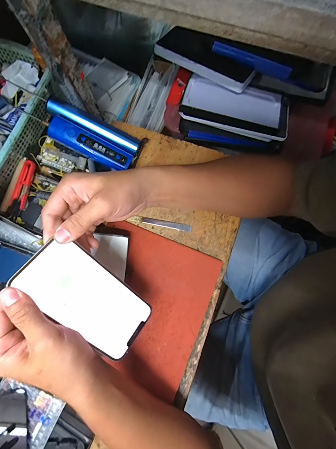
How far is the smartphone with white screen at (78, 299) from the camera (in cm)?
26.1
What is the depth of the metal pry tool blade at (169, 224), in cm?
37.8
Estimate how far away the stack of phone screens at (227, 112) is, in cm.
39.6
